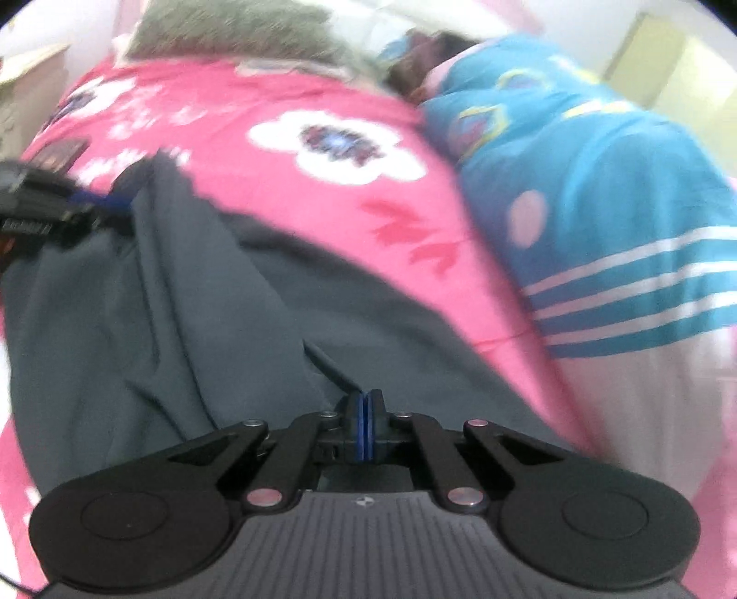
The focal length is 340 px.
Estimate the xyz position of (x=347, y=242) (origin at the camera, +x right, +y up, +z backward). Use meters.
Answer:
(-0.018, 0.068, -0.315)

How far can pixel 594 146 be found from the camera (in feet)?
0.80

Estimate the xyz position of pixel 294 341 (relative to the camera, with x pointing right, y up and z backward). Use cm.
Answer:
(-3.3, -1.1, -15.6)

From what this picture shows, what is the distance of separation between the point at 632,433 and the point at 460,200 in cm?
36.5

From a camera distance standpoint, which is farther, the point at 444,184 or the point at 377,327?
the point at 444,184

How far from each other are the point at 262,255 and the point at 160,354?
0.12m

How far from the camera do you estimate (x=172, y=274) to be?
14.9 cm

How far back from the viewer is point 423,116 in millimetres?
543

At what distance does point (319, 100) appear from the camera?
0.54 meters

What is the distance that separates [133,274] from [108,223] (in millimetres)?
47

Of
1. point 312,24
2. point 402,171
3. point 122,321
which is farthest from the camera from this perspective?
point 312,24

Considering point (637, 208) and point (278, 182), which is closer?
point (637, 208)

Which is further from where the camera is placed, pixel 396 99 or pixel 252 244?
pixel 396 99

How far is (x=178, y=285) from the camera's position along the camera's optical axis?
147 millimetres

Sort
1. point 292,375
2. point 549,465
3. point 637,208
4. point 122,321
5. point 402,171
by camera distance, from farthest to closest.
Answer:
point 402,171, point 637,208, point 122,321, point 292,375, point 549,465

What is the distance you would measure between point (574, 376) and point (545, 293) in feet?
0.26

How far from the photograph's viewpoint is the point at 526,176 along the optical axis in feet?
1.00

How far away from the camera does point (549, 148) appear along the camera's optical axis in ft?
0.94

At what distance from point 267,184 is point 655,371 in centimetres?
38.0

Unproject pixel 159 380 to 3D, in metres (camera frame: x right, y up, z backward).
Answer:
(-0.091, -0.028, -0.131)

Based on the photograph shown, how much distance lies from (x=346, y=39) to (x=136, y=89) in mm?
674

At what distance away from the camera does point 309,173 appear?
37.1 cm

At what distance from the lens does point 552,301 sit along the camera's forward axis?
0.895 ft
